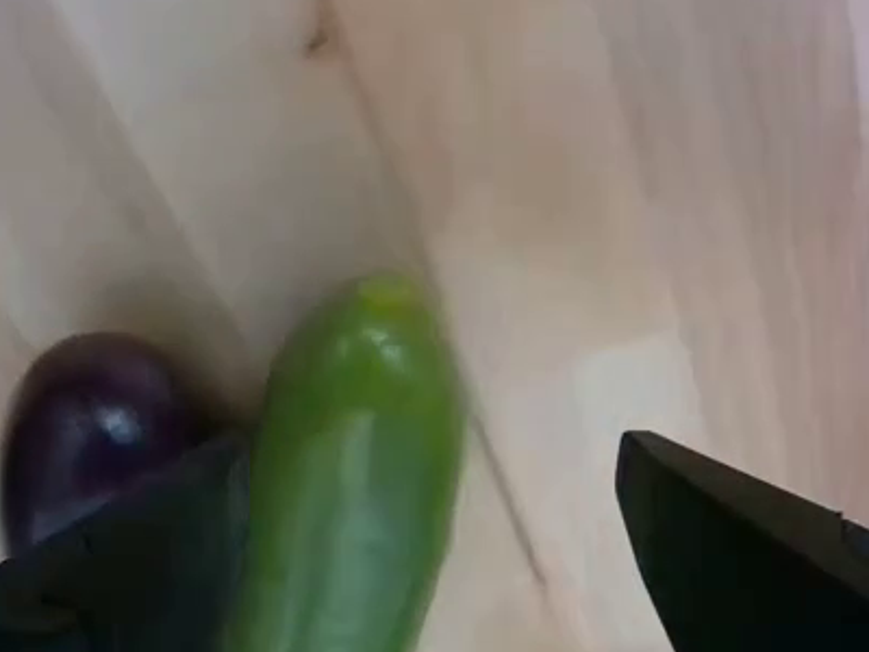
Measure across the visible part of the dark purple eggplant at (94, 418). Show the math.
True span: about 3.8 cm
Opposite edges: (2, 468), (186, 370)
Span in the image = sqrt((186 - 2)^2 + (468 - 370)^2) = 208 px
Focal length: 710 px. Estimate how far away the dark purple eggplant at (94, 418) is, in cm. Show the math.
Depth = focal length * true span / span in the image = 710 * 3.8 / 208 = 13.0 cm
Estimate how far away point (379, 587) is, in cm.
13.3
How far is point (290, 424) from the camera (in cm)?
12.7
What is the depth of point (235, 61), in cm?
13.0
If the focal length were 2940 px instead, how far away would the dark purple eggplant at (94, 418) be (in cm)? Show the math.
Depth = focal length * true span / span in the image = 2940 * 3.8 / 208 = 53.7 cm
